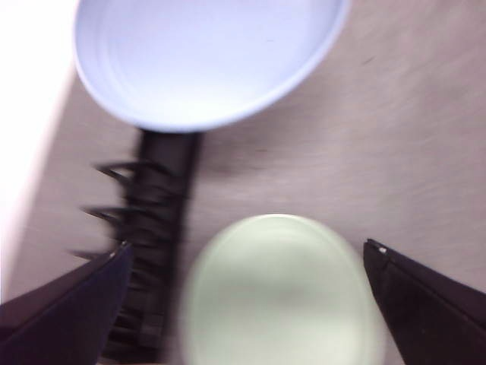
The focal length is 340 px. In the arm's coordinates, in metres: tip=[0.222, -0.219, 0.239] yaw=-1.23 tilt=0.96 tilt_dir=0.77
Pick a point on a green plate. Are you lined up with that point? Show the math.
Green plate: pixel (281, 292)
Spot straight below the gripper: (381, 317)
Offset right in the image ≈ -0.092 m
Offset up in the image ≈ 0.028 m
Image right, in the arm's axes = (cos(yaw), sin(yaw)) = (cos(-1.23), sin(-1.23)) = (0.334, -0.942)
Image up, in the arm's axes = (-sin(yaw), cos(yaw)) = (0.942, 0.334)
Move = offset right × image right + offset up × image up = -0.092 × (0.334, -0.942) + 0.028 × (0.942, 0.334) = (-0.004, 0.096) m
Target = tip + move = (0.222, -0.219) + (-0.004, 0.096) = (0.218, -0.123) m
Length of the move = √((-0.004)² + 0.096²) = 0.096 m
Lined up (within 0.02 m)? 0.096 ≥ 0.02, so no
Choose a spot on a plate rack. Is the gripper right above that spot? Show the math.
Plate rack: pixel (153, 252)
Spot straight below the gripper: (381, 317)
Offset right in the image ≈ -0.260 m
Offset up in the image ≈ 0.091 m
Image right, in the arm's axes = (cos(yaw), sin(yaw)) = (cos(-1.23), sin(-1.23)) = (0.334, -0.942)
Image up, in the arm's axes = (-sin(yaw), cos(yaw)) = (0.942, 0.334)
Move = offset right × image right + offset up × image up = -0.260 × (0.334, -0.942) + 0.091 × (0.942, 0.334) = (-0.001, 0.275) m
Target = tip + move = (0.222, -0.219) + (-0.001, 0.275) = (0.221, 0.056) m
Length of the move = √((-0.001)² + 0.275²) = 0.275 m
Lined up (within 0.02 m)? 0.275 ≥ 0.02, so no
